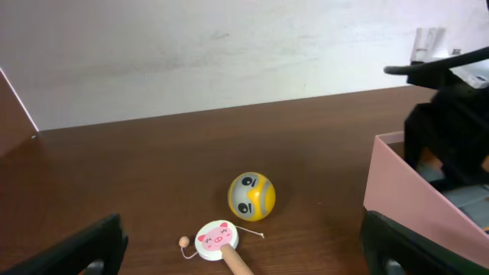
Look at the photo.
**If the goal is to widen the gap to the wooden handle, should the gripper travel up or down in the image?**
Up.

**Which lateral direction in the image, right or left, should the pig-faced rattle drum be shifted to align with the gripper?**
Right.

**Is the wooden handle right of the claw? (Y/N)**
N.

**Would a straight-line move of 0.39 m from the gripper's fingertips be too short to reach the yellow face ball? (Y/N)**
N.

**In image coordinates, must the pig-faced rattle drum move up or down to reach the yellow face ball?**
Up.

